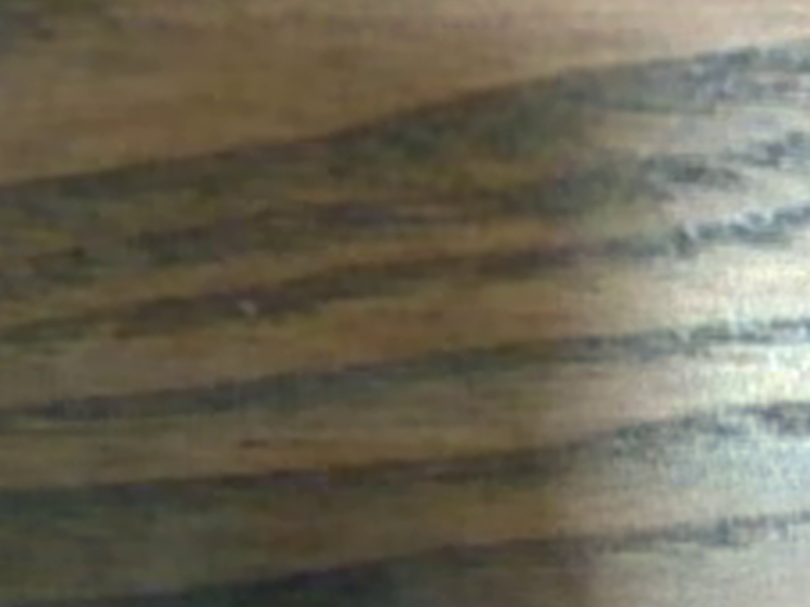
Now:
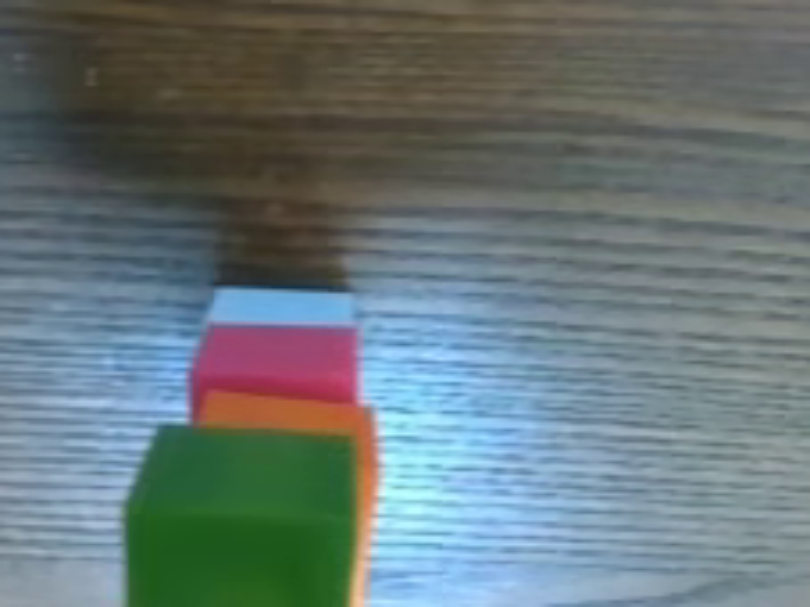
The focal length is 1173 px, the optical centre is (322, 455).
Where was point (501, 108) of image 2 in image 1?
out of view
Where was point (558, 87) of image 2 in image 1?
out of view
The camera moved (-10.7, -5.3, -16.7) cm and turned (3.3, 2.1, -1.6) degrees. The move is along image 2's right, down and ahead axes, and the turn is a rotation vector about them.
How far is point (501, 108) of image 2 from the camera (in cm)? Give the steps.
Same point in image 1: out of view, so can't triangulate
Depth: about 21.2 cm
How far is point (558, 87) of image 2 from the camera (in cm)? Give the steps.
Same point in image 1: out of view, so can't triangulate
Depth: about 21.0 cm
